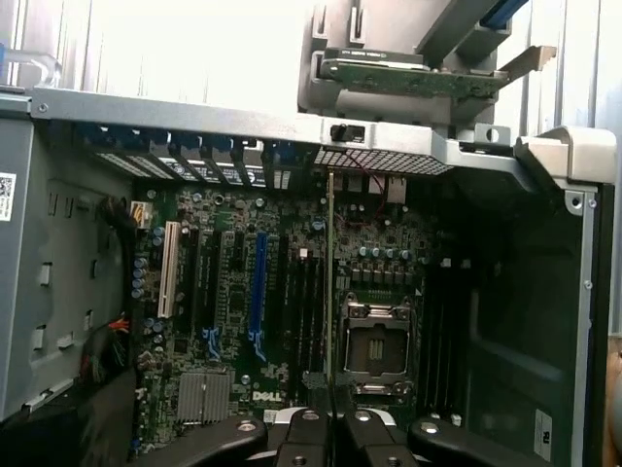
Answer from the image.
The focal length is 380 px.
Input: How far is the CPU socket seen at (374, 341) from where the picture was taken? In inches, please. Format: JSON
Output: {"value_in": 14.3}
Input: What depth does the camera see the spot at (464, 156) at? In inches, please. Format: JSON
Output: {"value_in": 9.5}
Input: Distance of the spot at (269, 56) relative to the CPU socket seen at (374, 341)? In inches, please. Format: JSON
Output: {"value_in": 11.9}
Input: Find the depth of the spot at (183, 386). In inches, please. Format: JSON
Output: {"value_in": 13.5}
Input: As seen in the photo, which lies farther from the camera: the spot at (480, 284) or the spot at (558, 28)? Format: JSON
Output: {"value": "spot at (558, 28)"}
